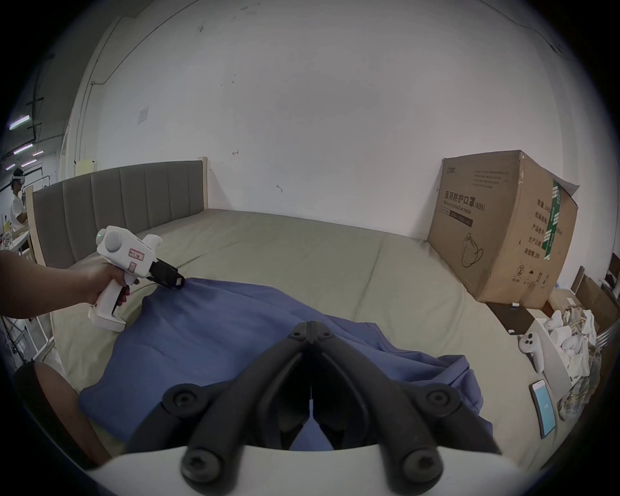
The range from the camera to the spot at pixel 195,185 is 103 centimeters.
The distance from the camera to the spot at pixel 346,169 is 94 centimeters.
The estimated depth of the spot at pixel 239,213 from the camera is 105 centimeters.
The spot at pixel 426,369 lies at roughly 19 centimeters from the camera.
Of the spot at pixel 390,349 and the spot at pixel 328,217, the one with the larger depth is the spot at pixel 328,217.
The spot at pixel 346,169 lies at a distance from the spot at pixel 328,217 of about 30 centimeters.
In camera coordinates, the spot at pixel 322,203 has a depth of 103 centimeters.
As the crow flies, the spot at pixel 195,185 to the spot at pixel 390,349 is 132 centimeters.
